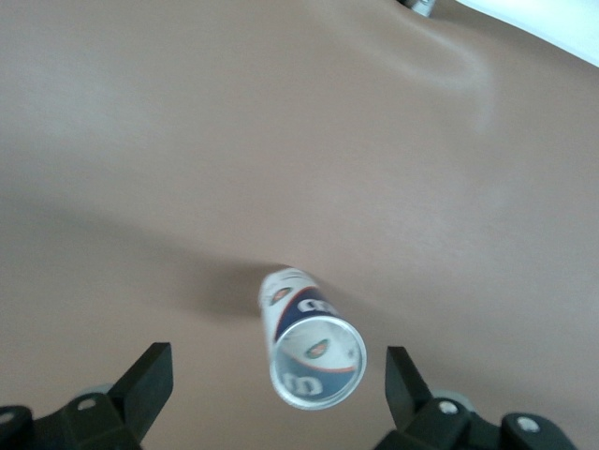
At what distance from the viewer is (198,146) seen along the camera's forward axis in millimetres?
453

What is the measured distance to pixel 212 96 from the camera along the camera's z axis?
1.476 feet

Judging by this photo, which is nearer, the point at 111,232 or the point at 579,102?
the point at 111,232

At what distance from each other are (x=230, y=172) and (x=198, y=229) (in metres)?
0.083

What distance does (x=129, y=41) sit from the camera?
0.431 meters

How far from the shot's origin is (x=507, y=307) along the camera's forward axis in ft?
1.759

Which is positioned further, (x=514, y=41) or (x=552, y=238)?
(x=552, y=238)

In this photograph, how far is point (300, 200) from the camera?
47.8 cm

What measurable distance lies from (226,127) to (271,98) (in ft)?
0.223

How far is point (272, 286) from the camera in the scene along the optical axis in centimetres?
42.2

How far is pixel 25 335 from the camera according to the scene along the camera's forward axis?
1.458 feet

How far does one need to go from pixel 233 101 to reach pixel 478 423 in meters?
0.433

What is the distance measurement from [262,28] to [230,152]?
0.159 metres

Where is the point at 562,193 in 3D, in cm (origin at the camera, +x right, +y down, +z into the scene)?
(38.3, -5.2, 53.1)

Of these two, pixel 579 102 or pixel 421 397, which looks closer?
pixel 421 397

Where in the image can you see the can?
(314, 352)

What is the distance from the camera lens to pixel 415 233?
505 mm

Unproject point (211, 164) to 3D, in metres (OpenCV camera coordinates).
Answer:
(-0.114, -0.081, 0.458)
